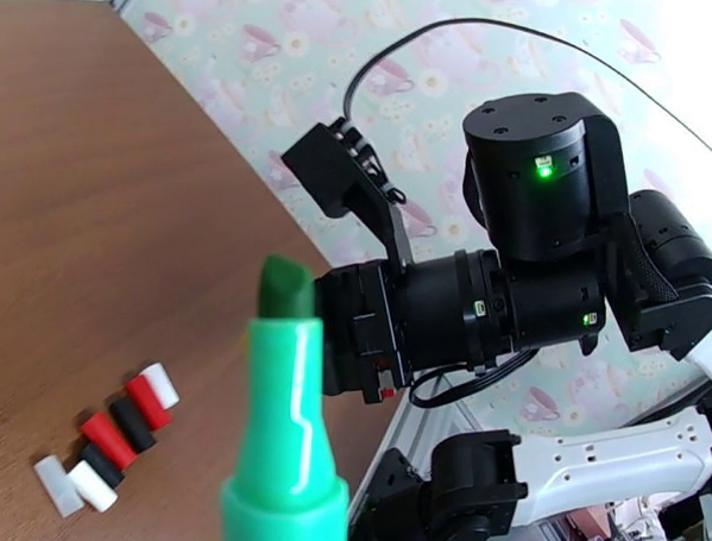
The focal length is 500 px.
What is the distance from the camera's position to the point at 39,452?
0.782 feet

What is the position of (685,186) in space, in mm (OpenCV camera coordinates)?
(441, -122, 537)

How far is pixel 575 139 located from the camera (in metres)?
0.181

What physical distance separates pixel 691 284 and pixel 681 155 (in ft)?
1.469

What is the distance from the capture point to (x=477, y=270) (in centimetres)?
24.6

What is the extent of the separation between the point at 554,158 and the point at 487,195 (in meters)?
0.037

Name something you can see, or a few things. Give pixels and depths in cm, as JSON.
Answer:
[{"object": "green pen", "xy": [282, 478], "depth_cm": 4.7}]

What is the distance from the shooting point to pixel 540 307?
230mm

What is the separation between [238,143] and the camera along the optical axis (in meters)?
0.702

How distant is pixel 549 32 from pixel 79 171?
22.04 inches

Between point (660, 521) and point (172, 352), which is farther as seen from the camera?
point (660, 521)

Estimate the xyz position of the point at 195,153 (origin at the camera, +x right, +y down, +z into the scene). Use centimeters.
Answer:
(-18.1, -13.7, 54.7)

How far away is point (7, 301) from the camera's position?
0.274m

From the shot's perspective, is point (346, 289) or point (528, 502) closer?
point (346, 289)

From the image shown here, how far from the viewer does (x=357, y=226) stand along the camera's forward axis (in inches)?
26.90

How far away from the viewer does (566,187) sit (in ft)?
0.621

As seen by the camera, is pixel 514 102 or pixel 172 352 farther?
pixel 172 352

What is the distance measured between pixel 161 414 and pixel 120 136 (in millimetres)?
302
